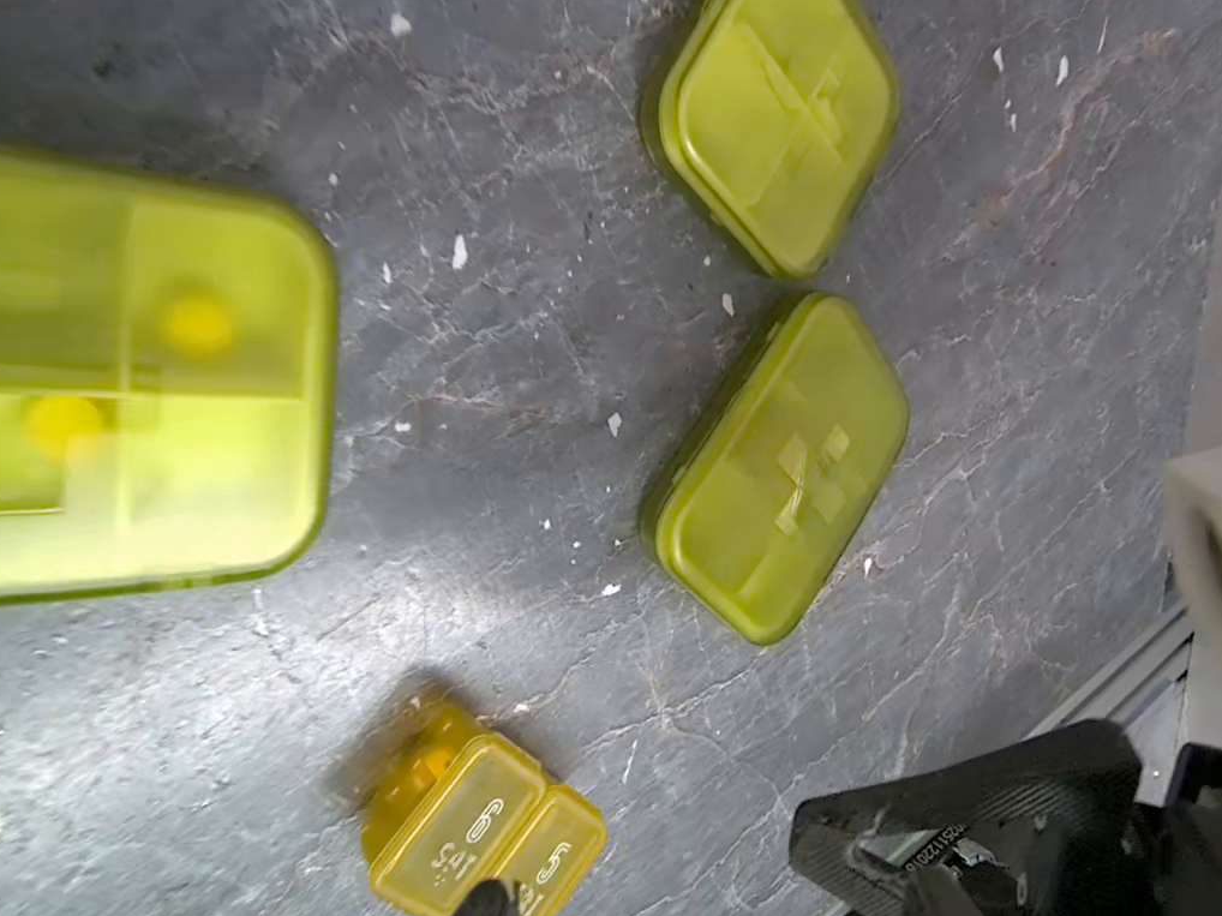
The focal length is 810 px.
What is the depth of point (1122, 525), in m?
0.472
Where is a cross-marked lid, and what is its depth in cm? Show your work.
Position in the image: (779, 479)
Opposite edges: (701, 598), (871, 336)
Size in the image = sqrt((871 - 701)**2 + (598 - 336)**2) = 312 px
Physical size ~ 9.5 cm
Distance = focal length * physical size / size in the image = 810 * 9.5 / 312 = 24.7 cm
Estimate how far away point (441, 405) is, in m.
0.194
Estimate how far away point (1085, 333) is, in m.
0.391
